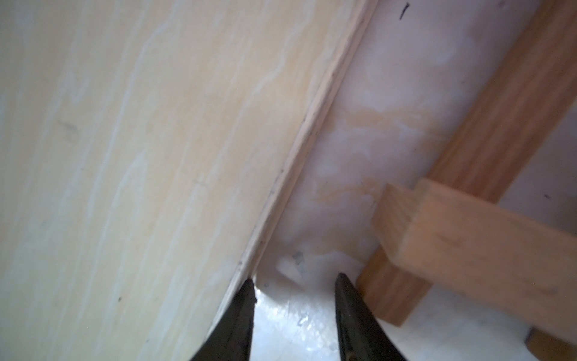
In the wrist camera view, aligning the jaws with the pale wooden board at pixel [157, 103] takes a move of 64 mm to the left and 74 mm up.
The along-axis distance from the fingertips to the pale wooden board at pixel [157, 103] works out to 38 mm.
